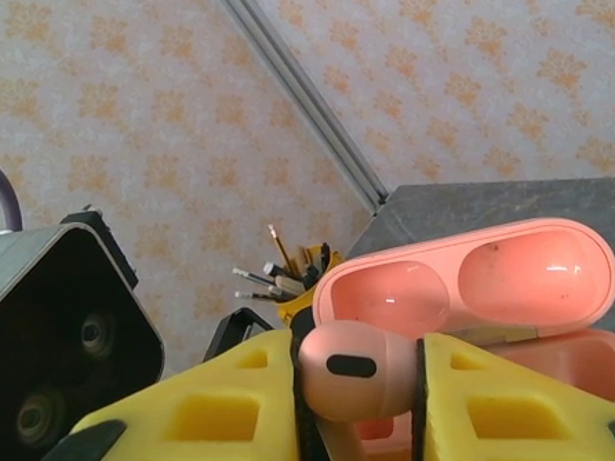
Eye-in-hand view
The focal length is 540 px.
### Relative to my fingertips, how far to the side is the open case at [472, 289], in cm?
2.1 right

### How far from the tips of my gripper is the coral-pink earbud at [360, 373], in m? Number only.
0.014

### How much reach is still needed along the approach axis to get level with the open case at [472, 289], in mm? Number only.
19

